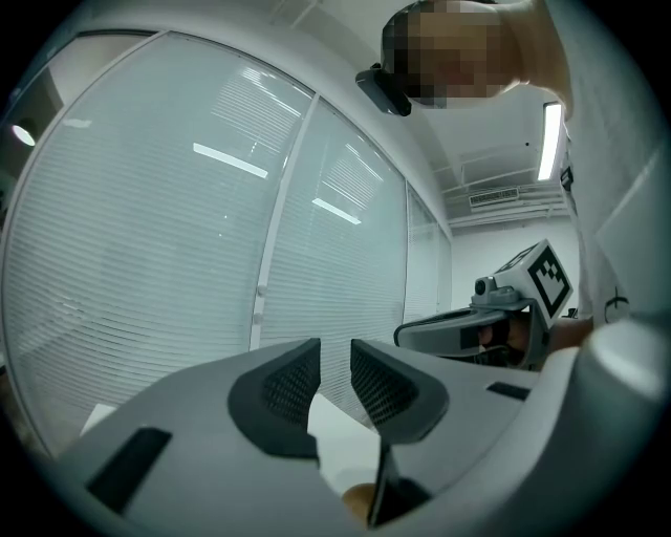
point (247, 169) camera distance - 0.497 m
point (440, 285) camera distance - 2.003 m
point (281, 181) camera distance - 0.585 m
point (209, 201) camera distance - 0.415 m
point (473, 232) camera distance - 2.504 m
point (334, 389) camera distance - 0.724 m
